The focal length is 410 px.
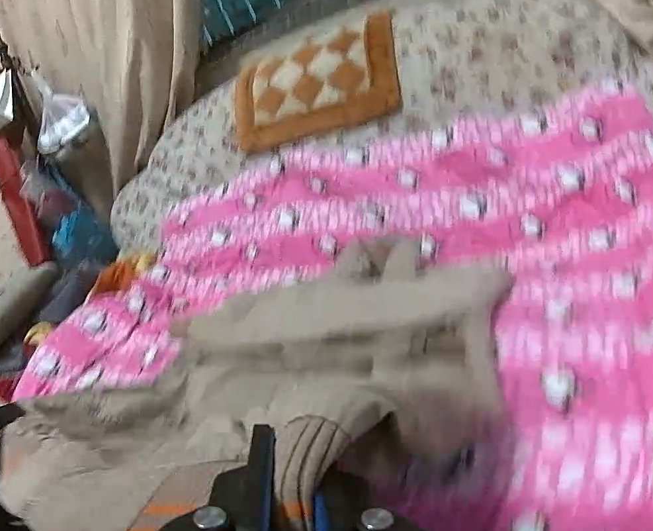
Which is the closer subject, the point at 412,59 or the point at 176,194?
the point at 412,59

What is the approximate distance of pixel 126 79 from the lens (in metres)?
1.093

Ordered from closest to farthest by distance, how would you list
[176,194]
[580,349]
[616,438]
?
[616,438], [580,349], [176,194]

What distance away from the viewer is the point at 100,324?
0.734 m

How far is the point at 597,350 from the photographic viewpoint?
0.297 metres

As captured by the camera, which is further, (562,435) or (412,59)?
(412,59)

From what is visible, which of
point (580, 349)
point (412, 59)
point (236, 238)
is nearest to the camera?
point (580, 349)

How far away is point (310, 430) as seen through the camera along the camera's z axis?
0.112m

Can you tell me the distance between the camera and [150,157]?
43.48 inches

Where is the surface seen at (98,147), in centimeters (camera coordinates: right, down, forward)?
(-84.8, -48.9, 134.5)

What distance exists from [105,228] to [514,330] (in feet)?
4.481

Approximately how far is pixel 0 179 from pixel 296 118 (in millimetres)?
1225

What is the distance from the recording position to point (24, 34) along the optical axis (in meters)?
1.232

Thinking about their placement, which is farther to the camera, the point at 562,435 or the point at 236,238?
the point at 236,238

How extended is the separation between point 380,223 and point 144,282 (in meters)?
0.531

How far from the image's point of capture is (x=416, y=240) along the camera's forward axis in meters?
0.676

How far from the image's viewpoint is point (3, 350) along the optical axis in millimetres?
657

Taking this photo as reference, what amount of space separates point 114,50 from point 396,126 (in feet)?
3.298

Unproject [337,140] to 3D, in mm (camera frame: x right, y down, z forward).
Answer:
(26, -261, 823)

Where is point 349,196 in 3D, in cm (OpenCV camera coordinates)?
(4.5, -13.1, 76.8)

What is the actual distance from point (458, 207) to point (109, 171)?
4.303 ft

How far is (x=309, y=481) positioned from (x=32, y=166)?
158.9 cm

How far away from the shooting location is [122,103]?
1.127 m
